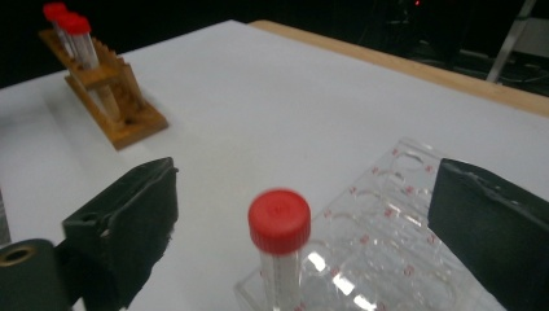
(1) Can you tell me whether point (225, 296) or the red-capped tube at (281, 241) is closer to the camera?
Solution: The red-capped tube at (281, 241)
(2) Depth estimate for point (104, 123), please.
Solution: 34.9 cm
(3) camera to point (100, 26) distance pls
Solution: 99.2 cm
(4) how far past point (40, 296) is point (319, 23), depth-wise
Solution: 153.6 cm
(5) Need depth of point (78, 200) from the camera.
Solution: 27.2 cm
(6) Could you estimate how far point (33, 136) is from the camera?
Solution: 35.8 cm
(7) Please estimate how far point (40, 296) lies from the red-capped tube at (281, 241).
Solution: 5.8 cm
